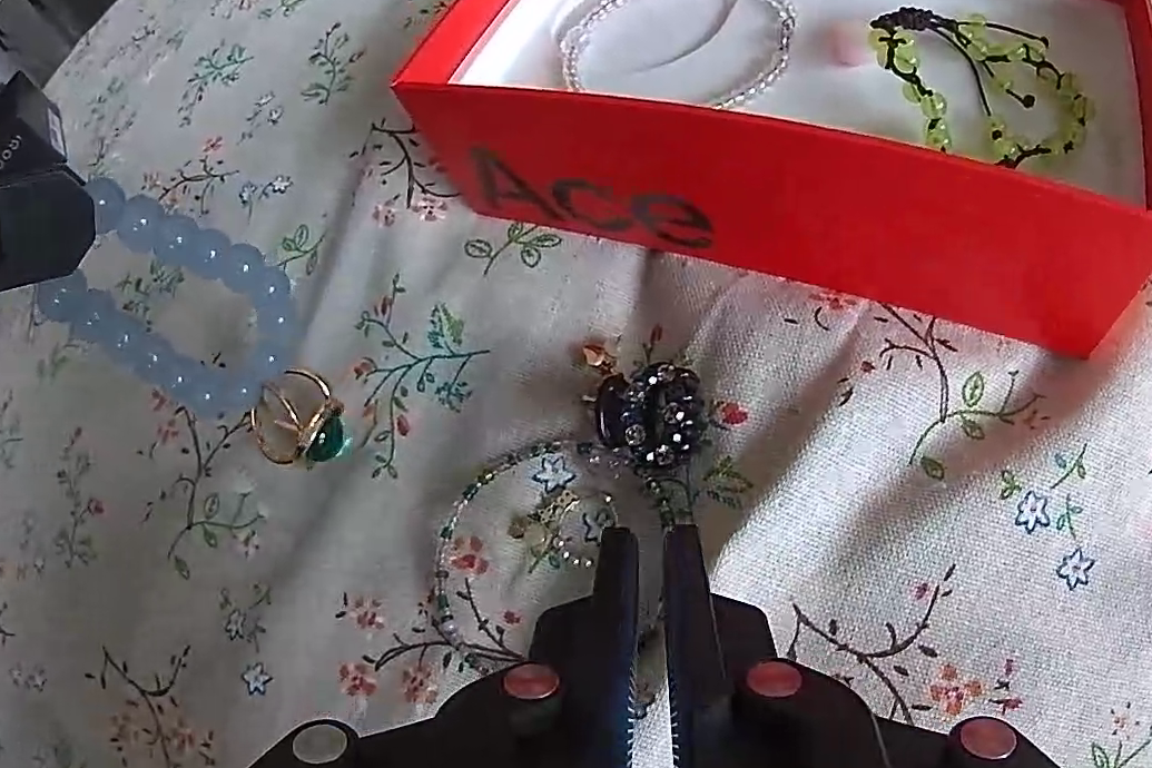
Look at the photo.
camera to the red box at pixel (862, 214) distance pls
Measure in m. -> About 0.134 m
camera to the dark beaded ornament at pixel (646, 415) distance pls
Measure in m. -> About 0.152 m
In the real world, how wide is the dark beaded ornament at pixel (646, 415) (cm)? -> About 2.5 cm
